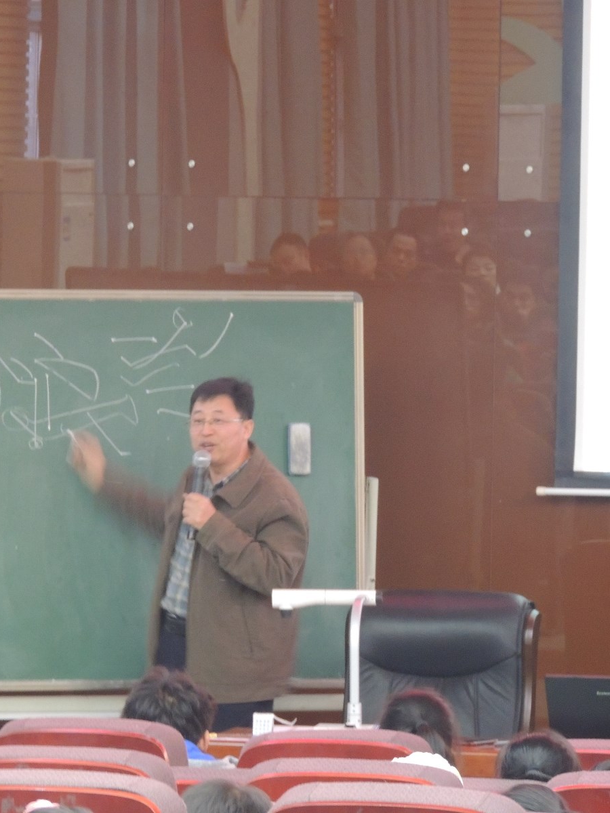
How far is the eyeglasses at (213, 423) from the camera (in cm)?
2040.0
